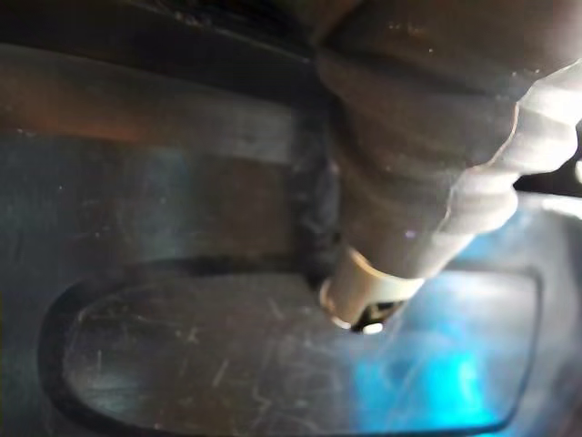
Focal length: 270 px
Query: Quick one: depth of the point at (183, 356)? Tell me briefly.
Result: Depth: 5.0 in.
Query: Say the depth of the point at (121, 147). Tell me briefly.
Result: About 5.2 in from the camera.
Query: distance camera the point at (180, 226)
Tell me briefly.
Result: Roughly 4.8 in from the viewpoint.
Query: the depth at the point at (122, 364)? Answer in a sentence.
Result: The point at (122, 364) sits about 4.7 in away.
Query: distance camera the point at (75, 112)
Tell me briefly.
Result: Approximately 4.6 in.
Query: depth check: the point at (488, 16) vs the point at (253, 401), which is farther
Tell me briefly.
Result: The point at (253, 401).
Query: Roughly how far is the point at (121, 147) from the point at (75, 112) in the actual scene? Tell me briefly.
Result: Around 0.8 in, point to point.
